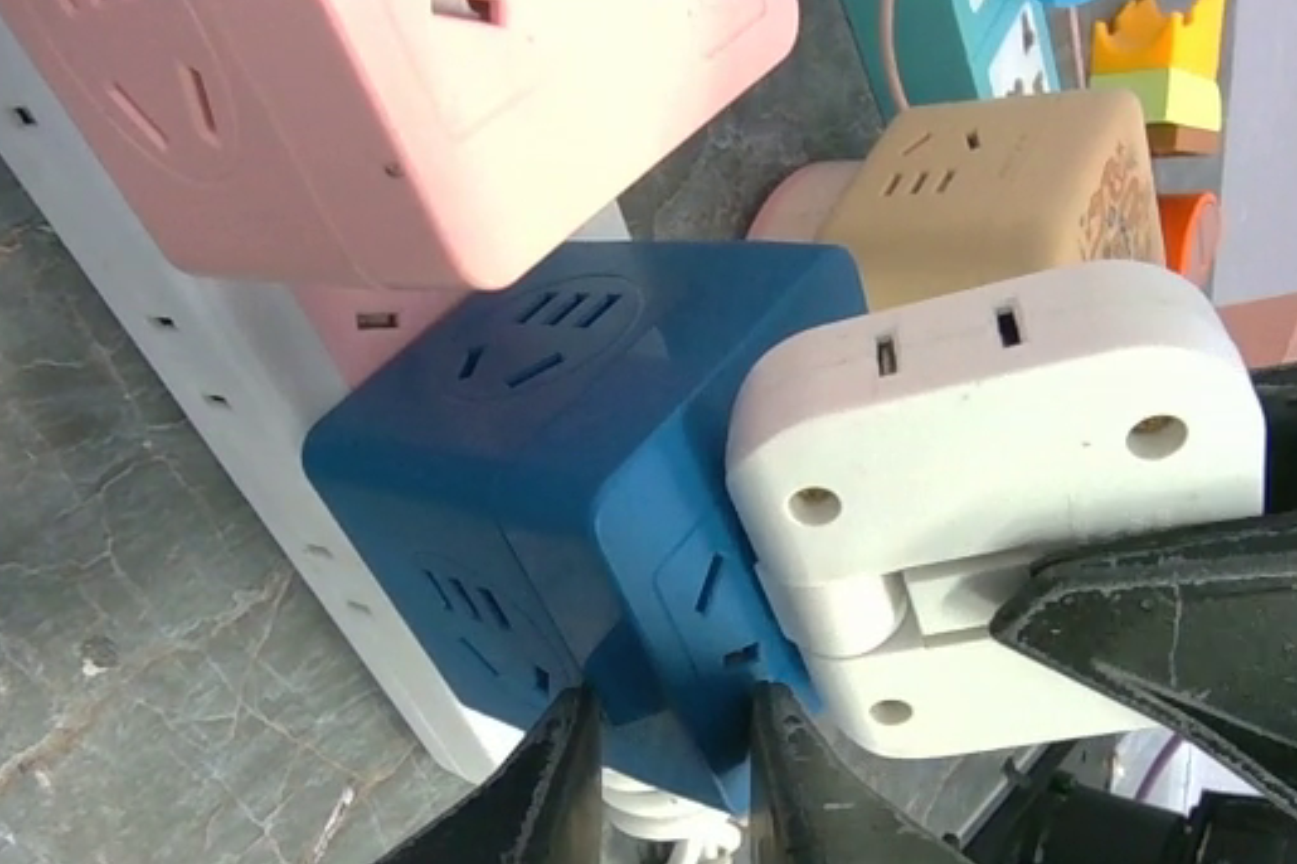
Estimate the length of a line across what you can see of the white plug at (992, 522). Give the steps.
Actual size ~ 5.8 cm
Opposite edges: (758, 577), (1265, 458)
Size in pixels = sqrt((1265 - 758)**2 + (577 - 458)**2) = 521 px
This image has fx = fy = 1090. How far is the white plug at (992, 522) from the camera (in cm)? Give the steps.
Depth = focal length * actual size / size in pixels = 1090 * 5.8 / 521 = 12.1 cm
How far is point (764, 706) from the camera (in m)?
0.13
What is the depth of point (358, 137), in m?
0.10
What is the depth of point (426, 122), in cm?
9.3
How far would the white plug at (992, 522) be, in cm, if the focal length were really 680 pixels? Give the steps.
Depth = focal length * actual size / size in pixels = 680 * 5.8 / 521 = 7.6 cm
